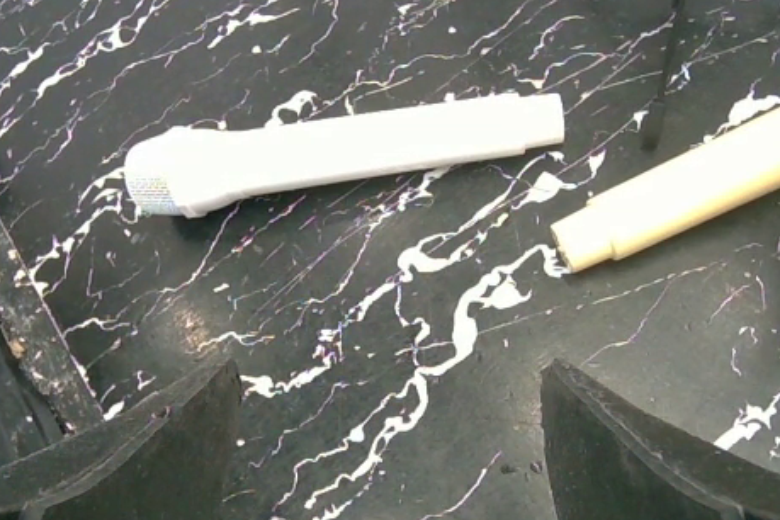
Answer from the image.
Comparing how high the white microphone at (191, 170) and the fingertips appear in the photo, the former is higher.
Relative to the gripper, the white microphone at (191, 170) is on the left.
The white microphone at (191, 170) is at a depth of 0.35m.
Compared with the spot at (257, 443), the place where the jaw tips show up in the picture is higher.
